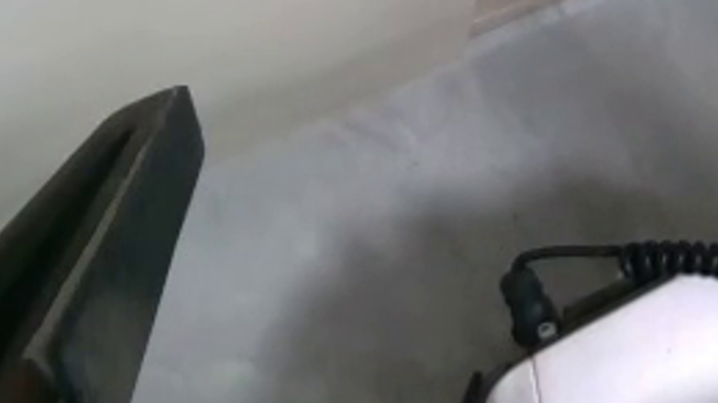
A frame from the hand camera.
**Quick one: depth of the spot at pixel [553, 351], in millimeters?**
488mm.

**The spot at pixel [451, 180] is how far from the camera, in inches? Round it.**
29in.

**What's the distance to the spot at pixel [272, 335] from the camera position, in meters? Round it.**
0.72m.

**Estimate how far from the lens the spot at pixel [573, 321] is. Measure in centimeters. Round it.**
50cm.

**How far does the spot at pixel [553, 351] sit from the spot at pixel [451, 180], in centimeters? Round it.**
27cm.

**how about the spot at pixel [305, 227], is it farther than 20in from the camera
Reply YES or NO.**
YES.

